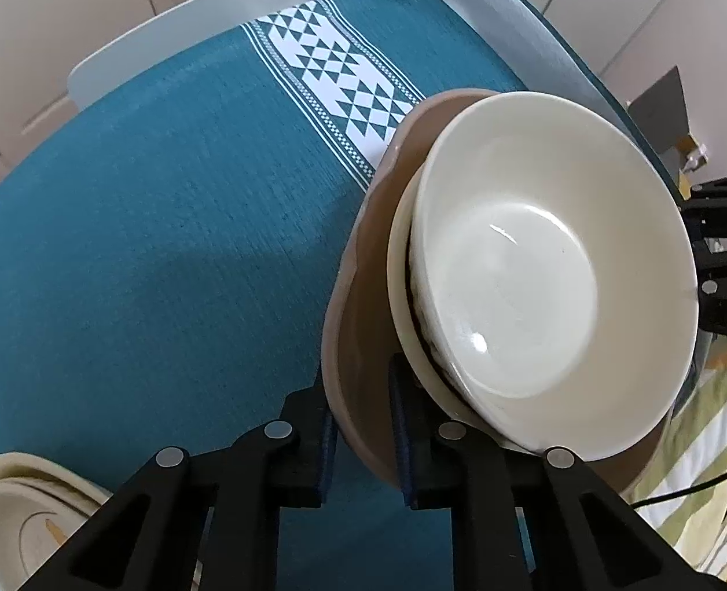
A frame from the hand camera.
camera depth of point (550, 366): 13 cm
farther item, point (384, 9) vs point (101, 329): point (384, 9)
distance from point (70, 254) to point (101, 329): 5 cm
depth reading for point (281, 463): 7 cm
